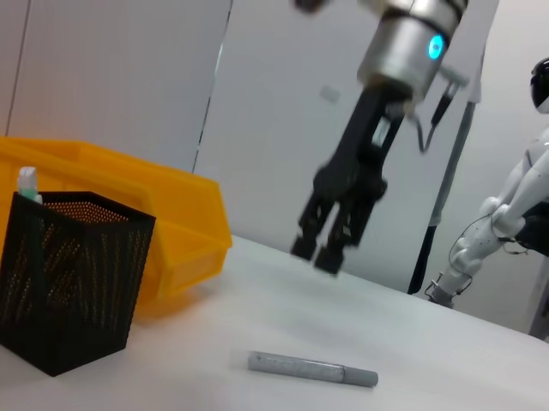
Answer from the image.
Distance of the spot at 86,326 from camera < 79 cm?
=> Yes
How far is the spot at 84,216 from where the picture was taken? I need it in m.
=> 0.422
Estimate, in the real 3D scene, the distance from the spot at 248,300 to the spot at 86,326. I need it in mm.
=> 246
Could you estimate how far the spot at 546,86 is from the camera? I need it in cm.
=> 185.3
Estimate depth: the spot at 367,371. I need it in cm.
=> 45.6
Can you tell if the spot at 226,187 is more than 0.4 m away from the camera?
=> Yes
